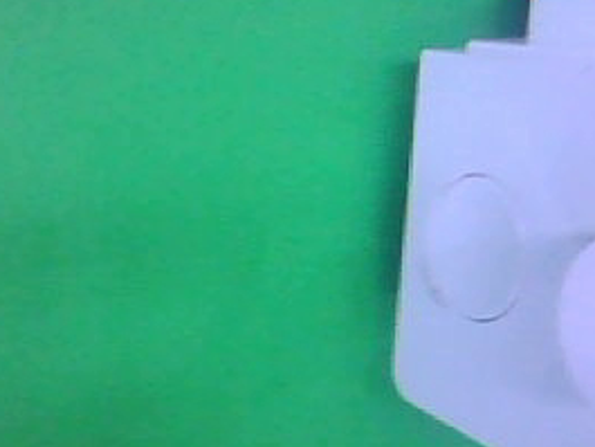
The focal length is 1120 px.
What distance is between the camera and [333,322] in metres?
0.298

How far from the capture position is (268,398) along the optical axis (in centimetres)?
29.4

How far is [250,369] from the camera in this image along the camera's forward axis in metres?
0.288

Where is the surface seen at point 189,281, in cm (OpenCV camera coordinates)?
(-2.6, 1.4, 27.2)

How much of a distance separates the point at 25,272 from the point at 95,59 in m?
0.050

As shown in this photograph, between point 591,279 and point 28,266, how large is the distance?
0.397ft

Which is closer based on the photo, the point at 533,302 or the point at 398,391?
the point at 533,302

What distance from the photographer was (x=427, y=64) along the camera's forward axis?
269 mm

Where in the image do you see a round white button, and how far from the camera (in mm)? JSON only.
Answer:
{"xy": [479, 248], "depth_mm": 257}

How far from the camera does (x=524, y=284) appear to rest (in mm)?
245

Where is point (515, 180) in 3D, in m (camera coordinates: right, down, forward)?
(0.047, -0.009, 0.245)

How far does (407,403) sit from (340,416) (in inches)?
0.83

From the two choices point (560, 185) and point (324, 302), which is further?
point (324, 302)

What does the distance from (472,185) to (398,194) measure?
4.2cm

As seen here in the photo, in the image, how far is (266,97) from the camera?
0.269 meters

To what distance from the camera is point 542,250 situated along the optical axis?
23.9cm

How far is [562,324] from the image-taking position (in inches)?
8.39
